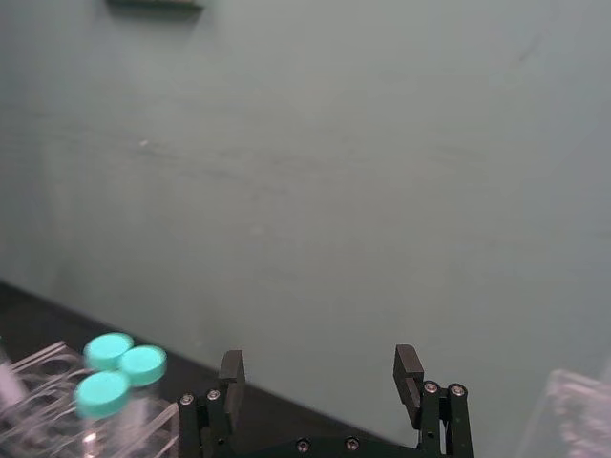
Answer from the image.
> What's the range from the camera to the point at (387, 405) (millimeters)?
Maybe 852 millimeters.
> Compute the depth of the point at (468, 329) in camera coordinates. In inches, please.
About 28.7 inches.
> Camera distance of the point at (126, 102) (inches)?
Approximately 34.0 inches.
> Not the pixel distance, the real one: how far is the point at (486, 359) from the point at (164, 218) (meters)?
Best guess: 0.776 meters.
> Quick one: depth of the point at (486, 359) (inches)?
It's about 28.9 inches away.
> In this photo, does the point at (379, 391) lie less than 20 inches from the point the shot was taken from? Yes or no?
No
